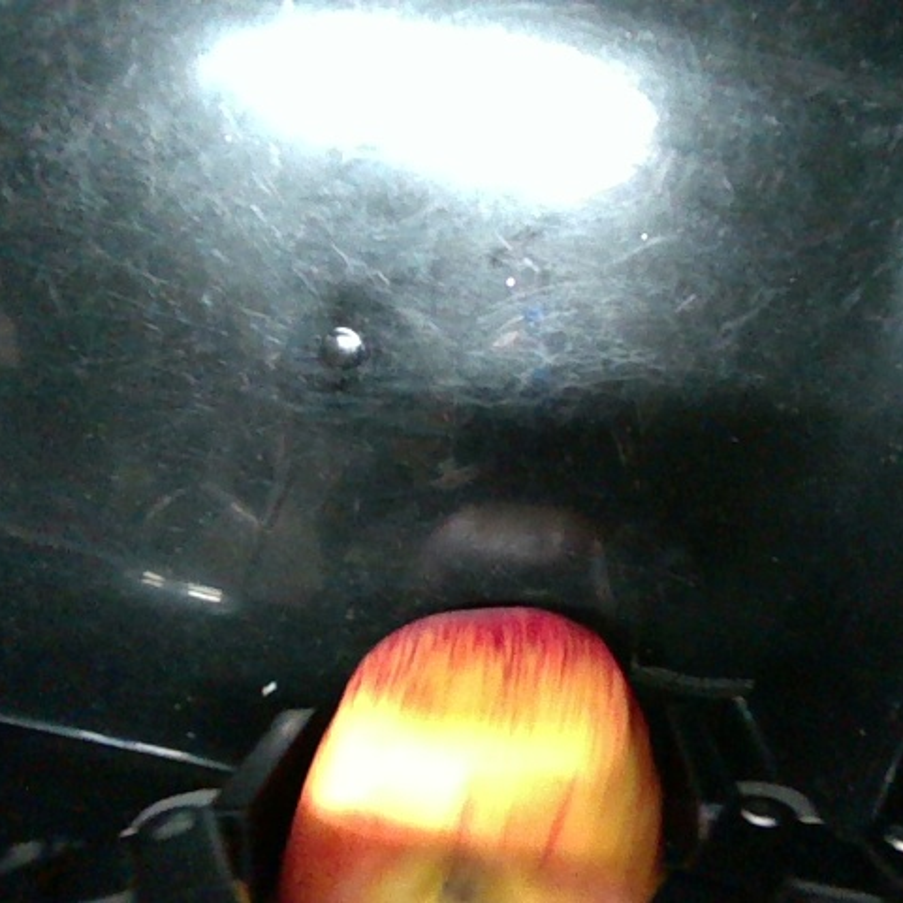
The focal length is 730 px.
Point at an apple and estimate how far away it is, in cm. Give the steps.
Pixel: (482, 772)
Endpoints: (316, 755), (649, 755)
Span in pixels = 649 − 316 = 333 px
Real span ≈ 6.0 cm
Depth = focal length × real span / span in pixels = 730 × 6.0 / 333 = 13.2 cm
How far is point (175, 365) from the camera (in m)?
0.162
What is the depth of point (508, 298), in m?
0.154
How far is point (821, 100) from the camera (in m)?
0.144
